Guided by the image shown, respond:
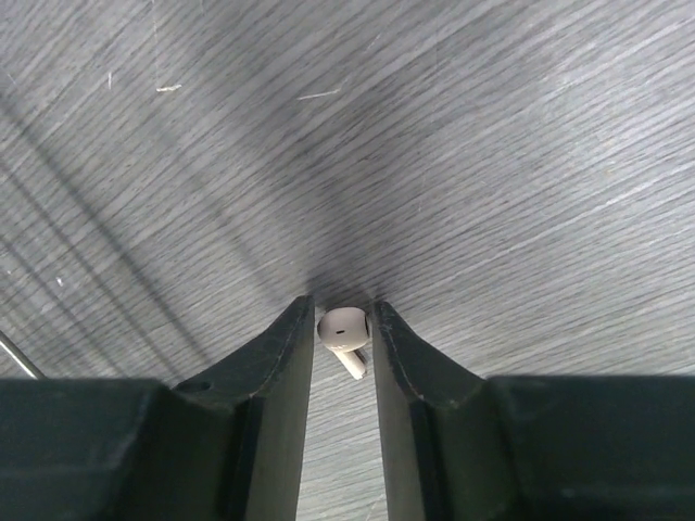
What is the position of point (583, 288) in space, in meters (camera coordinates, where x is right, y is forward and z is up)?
(0.075, 0.135, -0.009)

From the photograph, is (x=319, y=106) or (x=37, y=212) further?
(x=37, y=212)

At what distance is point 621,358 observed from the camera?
0.471 feet

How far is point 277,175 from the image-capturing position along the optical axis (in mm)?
135

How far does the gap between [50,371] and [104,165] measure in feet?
0.364

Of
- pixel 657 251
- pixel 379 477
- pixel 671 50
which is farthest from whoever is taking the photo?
pixel 379 477

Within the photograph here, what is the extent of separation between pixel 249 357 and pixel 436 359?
40 millimetres

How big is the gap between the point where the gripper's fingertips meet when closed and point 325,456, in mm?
79

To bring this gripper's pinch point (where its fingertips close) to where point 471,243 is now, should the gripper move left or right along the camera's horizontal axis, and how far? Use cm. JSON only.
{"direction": "right", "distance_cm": 4.2}

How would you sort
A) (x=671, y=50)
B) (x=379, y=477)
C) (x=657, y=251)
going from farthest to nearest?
(x=379, y=477) → (x=657, y=251) → (x=671, y=50)

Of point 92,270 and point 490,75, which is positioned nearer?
point 490,75

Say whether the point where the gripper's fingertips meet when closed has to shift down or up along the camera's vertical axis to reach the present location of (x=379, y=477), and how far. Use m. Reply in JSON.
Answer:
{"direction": "down", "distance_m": 0.079}

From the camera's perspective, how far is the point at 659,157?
0.115 m

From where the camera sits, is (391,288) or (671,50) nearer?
(671,50)

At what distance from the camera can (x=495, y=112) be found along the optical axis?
0.384 feet

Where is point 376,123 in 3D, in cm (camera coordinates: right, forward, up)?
(0.8, 12.3, 4.0)

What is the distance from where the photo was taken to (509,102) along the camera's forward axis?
4.55 inches

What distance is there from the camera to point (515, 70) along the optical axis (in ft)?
0.367

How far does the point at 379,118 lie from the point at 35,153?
12.0cm

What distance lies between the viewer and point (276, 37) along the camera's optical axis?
0.118 m

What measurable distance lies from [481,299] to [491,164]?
0.148ft

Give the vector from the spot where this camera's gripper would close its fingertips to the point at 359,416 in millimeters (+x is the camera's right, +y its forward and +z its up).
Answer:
(7, 25, -46)

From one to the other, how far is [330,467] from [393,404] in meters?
0.131

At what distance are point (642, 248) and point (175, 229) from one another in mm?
151

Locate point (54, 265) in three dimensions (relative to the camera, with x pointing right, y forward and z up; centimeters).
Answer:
(-11.6, 16.6, -0.2)

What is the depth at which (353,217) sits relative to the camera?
13.7cm

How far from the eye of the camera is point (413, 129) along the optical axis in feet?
0.402
